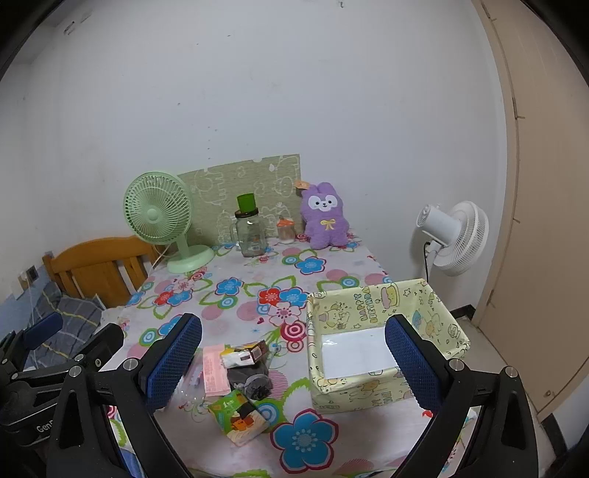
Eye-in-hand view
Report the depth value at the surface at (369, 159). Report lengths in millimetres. 721
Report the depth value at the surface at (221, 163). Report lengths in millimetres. 698
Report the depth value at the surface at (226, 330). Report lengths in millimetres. 417
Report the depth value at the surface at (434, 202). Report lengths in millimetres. 799
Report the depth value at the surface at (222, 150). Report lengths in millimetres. 679
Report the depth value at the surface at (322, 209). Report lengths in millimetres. 678
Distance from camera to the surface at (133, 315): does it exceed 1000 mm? No
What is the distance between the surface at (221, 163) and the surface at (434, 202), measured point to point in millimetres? 841
